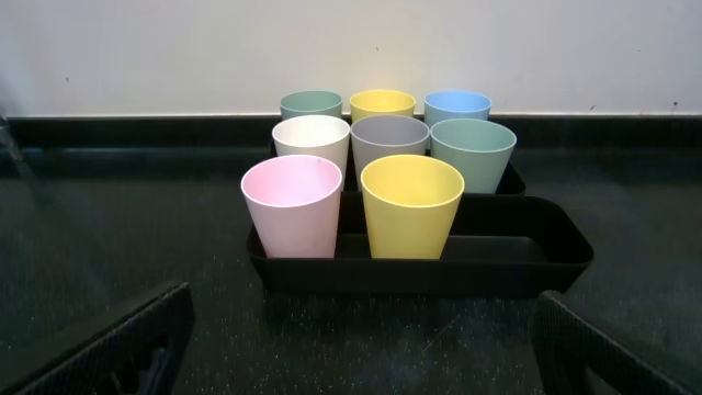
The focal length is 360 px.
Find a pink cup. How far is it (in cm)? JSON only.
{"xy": [291, 184], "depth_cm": 30.2}
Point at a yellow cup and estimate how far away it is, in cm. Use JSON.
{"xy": [412, 182], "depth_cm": 30.2}
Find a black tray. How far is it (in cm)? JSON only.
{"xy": [518, 250], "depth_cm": 32.8}
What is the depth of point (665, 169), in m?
0.449
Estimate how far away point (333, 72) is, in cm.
49.4
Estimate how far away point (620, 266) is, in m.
0.309
